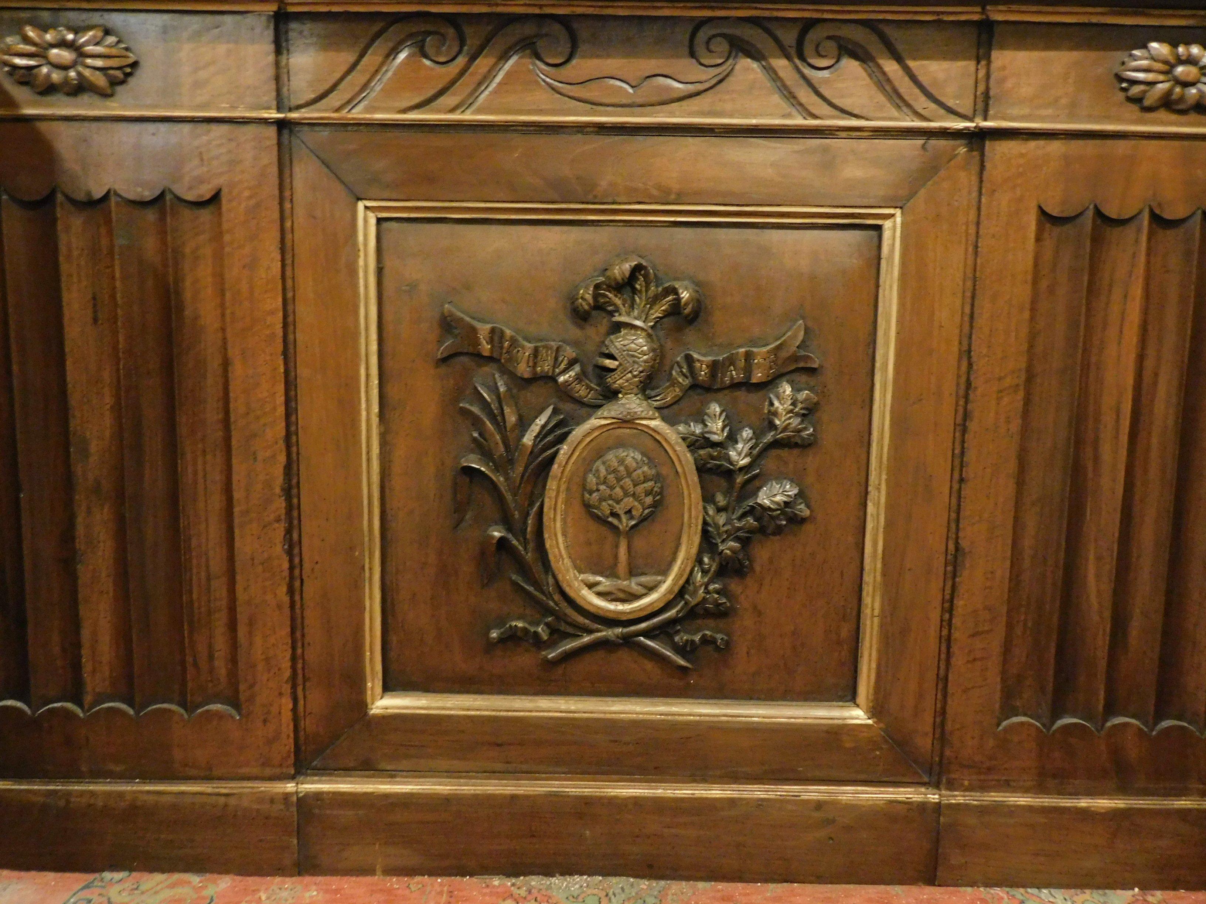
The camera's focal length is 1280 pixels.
**Question:** Judge whether the baseboard molding at <621, 831> lies more than 50 cm away from the camera.
(A) No
(B) Yes
**Answer:** (B)

**Question:** Looking at this photo, what's the depth of the gold painted frame molding at <873, 485>?
(A) 115.2 cm
(B) 75.5 cm
(C) 32.4 cm
(D) 49.4 cm
**Answer:** (A)

**Question:** the depth at the carved relief ornament at <627, 91>?
(A) 111.1 cm
(B) 214.9 cm
**Answer:** (A)

